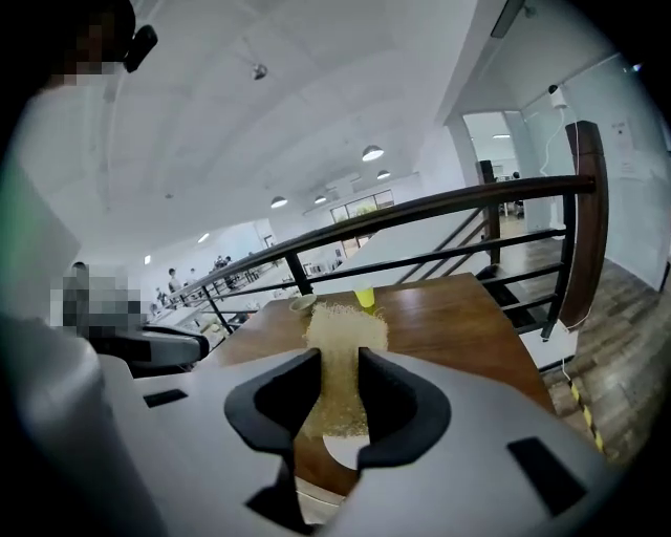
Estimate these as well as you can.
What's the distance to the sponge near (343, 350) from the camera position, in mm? It's roughly 104mm from the lens.
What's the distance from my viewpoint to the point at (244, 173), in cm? I'd estimate 366.1cm.
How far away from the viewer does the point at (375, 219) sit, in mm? I'd say 641mm.
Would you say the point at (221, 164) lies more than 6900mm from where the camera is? No.
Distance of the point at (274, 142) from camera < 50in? No.
